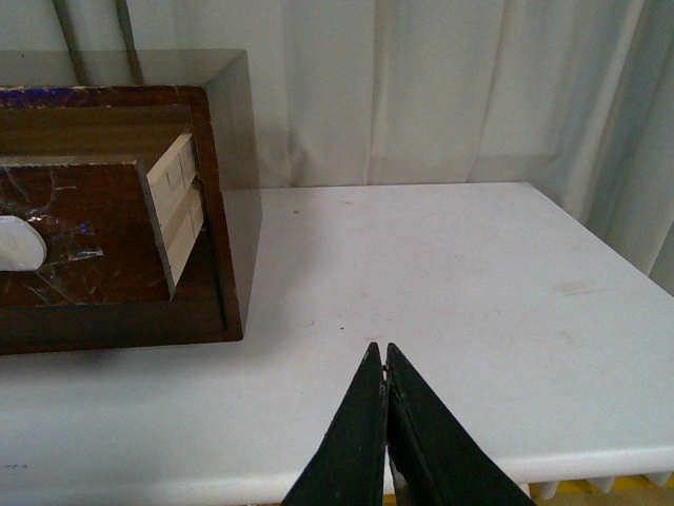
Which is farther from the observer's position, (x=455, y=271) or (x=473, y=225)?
(x=473, y=225)

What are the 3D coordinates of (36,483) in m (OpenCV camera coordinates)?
(-0.194, 0.145, 0.268)

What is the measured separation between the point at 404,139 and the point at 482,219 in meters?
0.169

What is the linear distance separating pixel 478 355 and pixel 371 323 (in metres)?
0.102

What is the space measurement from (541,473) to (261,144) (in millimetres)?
537

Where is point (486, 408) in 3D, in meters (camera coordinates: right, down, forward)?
(0.115, 0.116, 0.322)

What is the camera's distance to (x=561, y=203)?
0.688m

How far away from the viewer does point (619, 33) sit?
55.2 cm

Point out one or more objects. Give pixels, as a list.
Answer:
- cabinet (237, 179)

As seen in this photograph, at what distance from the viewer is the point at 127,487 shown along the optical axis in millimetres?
266

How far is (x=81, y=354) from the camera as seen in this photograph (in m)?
0.360

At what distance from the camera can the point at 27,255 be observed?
0.668ft

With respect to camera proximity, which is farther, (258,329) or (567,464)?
(258,329)

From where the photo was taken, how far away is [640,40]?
56.0 cm

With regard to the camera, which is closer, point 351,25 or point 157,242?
point 157,242

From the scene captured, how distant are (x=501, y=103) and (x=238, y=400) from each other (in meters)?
0.549

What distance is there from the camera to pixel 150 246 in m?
0.211

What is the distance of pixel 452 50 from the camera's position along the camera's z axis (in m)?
0.563
